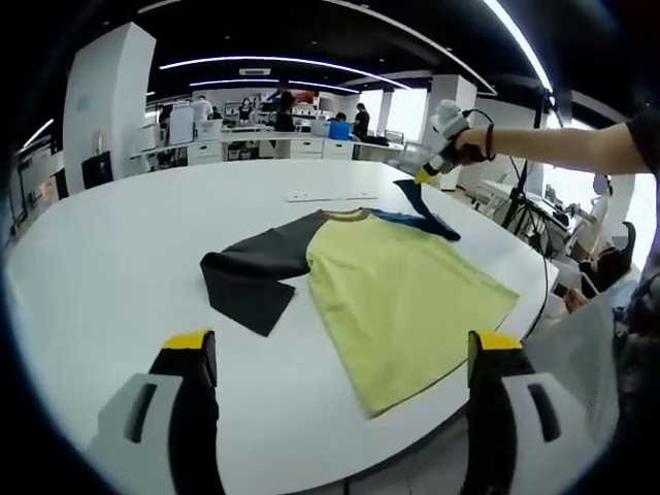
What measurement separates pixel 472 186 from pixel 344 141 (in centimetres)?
355.3

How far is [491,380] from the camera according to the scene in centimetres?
5.5

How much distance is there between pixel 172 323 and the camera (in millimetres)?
206

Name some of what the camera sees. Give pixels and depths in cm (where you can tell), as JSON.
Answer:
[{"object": "T-shirt", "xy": [407, 289], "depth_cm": 32.9}, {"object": "round white desk", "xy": [112, 258]}]

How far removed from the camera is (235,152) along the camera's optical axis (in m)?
3.994

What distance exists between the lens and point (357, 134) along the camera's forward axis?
2.820 metres

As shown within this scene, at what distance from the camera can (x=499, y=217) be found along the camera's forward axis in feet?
8.079

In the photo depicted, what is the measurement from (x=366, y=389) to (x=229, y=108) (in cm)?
649.2

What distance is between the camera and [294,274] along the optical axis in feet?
1.069

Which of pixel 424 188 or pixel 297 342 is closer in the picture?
pixel 297 342

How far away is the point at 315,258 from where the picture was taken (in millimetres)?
356

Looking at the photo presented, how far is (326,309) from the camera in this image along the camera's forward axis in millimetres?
277

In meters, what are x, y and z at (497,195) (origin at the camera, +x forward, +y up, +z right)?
(1.790, 0.507, 1.639)

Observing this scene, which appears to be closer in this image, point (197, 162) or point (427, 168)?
point (427, 168)

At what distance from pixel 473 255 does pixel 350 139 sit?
8.553 feet

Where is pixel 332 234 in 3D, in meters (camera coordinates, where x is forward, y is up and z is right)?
(0.439, 0.019, -0.015)

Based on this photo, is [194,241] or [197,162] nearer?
[194,241]

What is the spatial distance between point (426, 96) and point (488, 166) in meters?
2.475
